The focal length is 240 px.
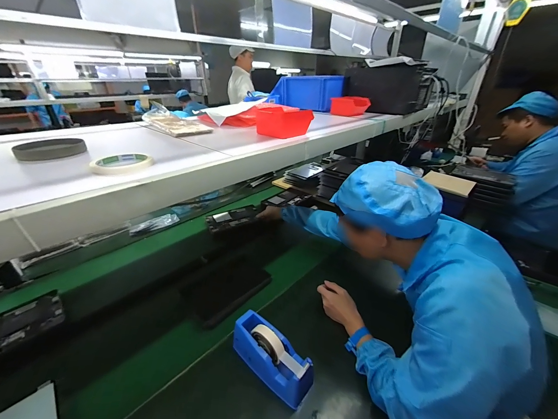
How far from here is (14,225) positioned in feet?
0.889

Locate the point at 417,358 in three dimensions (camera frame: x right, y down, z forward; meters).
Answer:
(0.268, 0.288, 0.462)

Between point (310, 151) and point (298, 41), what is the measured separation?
1.330 meters

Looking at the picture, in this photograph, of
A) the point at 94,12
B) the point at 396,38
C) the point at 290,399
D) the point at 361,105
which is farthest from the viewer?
the point at 396,38

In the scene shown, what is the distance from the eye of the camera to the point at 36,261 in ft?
2.948

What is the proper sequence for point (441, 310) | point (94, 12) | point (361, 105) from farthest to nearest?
point (361, 105) > point (94, 12) > point (441, 310)

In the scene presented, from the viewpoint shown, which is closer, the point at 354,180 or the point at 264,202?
the point at 354,180

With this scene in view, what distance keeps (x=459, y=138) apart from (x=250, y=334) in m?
2.611

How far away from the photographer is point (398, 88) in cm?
107.9

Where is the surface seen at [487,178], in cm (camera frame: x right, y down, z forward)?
(129.0, -19.4, 148.0)

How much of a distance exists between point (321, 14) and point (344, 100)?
821 mm

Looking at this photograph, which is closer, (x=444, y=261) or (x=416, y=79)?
(x=444, y=261)

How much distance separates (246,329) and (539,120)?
224.5 cm

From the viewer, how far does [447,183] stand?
4.263ft

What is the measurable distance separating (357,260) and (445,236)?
0.453 metres

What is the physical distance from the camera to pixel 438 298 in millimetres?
458

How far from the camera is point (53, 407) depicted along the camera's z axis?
477 millimetres

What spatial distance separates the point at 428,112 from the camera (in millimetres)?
1243

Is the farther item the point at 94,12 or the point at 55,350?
the point at 94,12

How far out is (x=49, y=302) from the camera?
711 mm

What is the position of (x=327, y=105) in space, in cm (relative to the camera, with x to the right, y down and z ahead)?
(22.9, -49.1, 112.6)

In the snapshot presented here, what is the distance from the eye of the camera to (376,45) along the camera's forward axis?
2059 mm

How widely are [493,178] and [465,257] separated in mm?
1389
